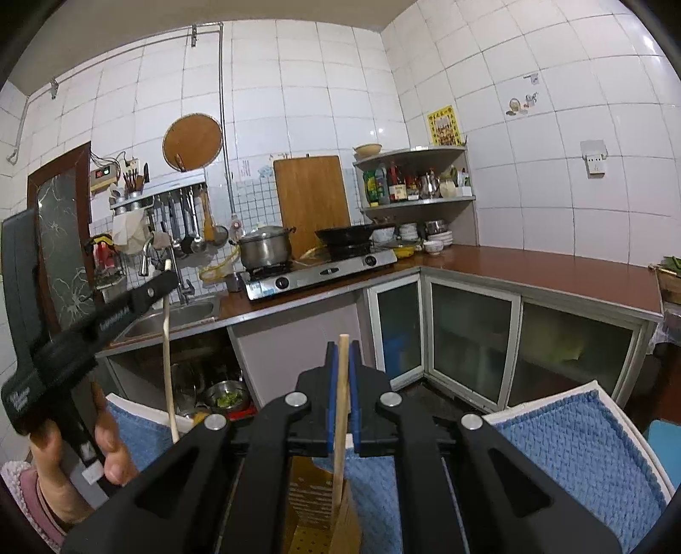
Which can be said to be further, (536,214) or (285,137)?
(285,137)

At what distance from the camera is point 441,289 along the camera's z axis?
1.162m

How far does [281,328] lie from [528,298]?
0.954m

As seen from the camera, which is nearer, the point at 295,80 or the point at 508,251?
the point at 508,251

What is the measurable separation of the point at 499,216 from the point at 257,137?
1.513 m

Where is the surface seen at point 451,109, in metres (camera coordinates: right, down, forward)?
(0.727, -1.123, 1.348)

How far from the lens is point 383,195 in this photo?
1609 millimetres

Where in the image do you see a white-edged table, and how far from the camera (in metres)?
[549, 401], 0.273 metres

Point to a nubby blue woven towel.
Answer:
(571, 443)

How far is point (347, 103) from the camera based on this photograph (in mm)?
1556

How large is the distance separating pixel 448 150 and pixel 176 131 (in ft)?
5.357

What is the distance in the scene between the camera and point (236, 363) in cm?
127.9

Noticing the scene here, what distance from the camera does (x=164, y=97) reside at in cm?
103.4

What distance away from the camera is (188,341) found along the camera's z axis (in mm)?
923

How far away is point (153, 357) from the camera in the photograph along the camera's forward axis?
85.6 cm

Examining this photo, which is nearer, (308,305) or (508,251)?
(308,305)

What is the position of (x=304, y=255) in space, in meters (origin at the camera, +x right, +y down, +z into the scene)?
(-0.207, -0.139, 1.494)

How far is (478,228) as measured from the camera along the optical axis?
1487mm

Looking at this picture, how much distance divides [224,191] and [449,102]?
153.5 cm
